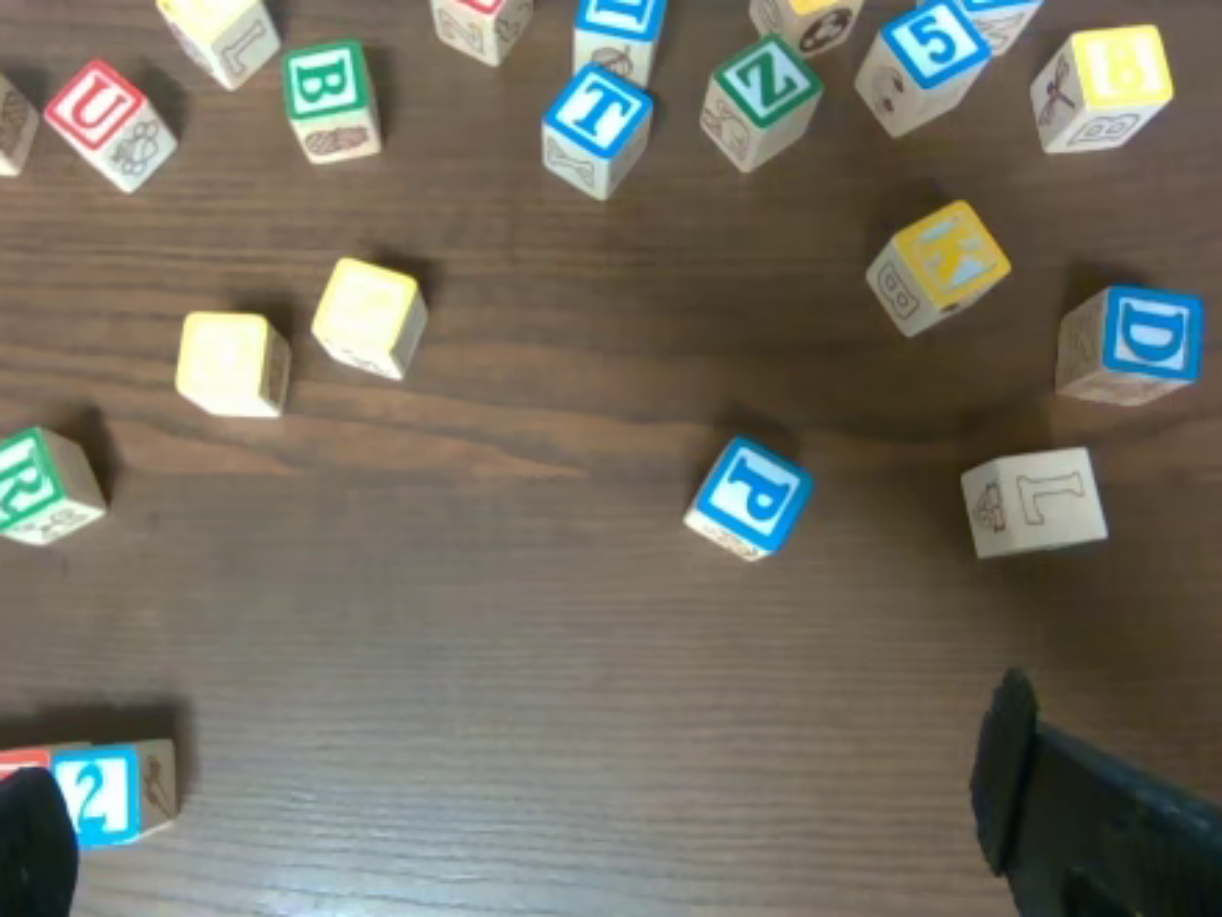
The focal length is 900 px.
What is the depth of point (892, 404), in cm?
33.0
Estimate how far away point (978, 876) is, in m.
0.299
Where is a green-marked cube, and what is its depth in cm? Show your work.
Position in the image: (34, 476)
Edge pixels: (13, 437), (62, 536)
Apparent size = √((62 − 13)² + (536 − 437)²) = 110 px
True size ≈ 3.9 cm
Depth = focal length × true size ÷ apparent size = 900 × 3.9 ÷ 110 = 31.9 cm
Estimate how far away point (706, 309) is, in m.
0.340
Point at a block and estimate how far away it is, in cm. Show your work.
Position in the image: (1028, 490)
Edge pixels: (1025, 457), (1042, 550)
Apparent size = √((1042 − 1025)² + (550 − 457)²) = 95 px
True size ≈ 3.1 cm
Depth = focal length × true size ÷ apparent size = 900 × 3.1 ÷ 95 = 29.4 cm
